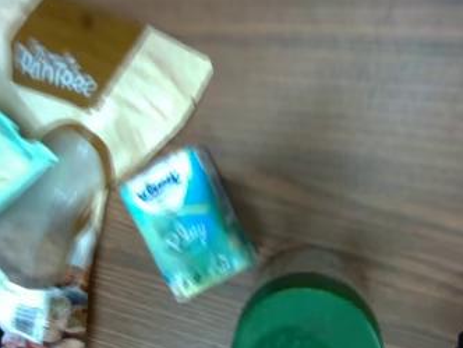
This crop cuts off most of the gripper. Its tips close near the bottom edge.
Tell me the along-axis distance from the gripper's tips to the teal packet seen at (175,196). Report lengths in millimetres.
155mm
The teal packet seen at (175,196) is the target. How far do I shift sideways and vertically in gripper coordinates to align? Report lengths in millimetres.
37mm to the left, then 44mm down
